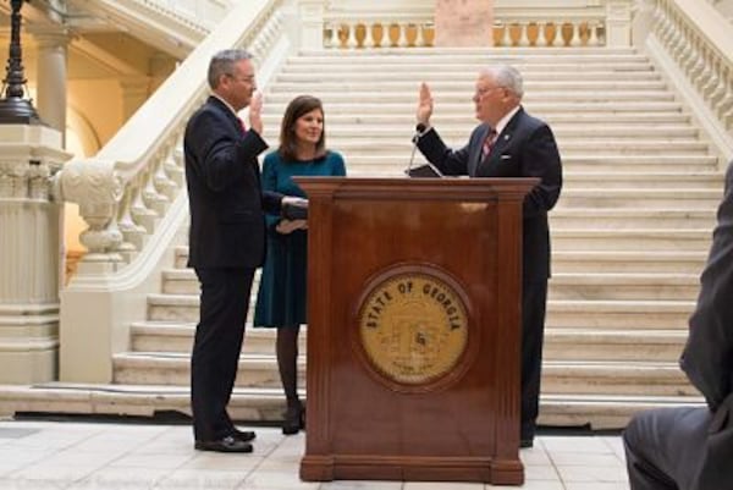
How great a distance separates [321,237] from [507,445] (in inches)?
40.4

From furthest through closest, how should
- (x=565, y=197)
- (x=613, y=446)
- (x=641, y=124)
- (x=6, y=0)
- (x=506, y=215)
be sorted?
(x=6, y=0) → (x=641, y=124) → (x=565, y=197) → (x=613, y=446) → (x=506, y=215)

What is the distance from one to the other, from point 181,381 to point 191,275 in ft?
3.36

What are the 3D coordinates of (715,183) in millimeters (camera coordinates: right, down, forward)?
(2538, -445, 7121)

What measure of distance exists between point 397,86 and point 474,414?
631cm

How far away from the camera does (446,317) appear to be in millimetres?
3604

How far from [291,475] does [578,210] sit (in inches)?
144

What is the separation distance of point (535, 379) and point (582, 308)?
1.48 meters

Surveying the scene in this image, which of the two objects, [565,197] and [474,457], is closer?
[474,457]

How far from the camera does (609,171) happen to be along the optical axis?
7.34 metres

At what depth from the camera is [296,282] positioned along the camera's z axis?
450 cm

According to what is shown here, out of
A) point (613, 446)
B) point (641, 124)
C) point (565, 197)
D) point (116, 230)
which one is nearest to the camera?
point (613, 446)

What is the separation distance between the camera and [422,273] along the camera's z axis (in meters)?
3.59

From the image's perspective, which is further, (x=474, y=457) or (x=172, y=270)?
(x=172, y=270)

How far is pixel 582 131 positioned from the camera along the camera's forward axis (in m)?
8.02

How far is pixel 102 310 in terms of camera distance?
5125 millimetres

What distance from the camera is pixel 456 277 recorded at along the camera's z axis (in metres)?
3.60

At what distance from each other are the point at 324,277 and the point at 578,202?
3.64 meters

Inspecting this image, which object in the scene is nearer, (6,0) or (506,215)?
(506,215)

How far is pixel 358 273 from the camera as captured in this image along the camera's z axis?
11.8 ft

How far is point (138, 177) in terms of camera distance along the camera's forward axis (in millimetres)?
5867

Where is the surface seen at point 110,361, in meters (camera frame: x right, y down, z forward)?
(-1.34, 0.61, 5.11)

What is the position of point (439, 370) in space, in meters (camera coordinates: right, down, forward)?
(0.27, 0.46, 3.62)
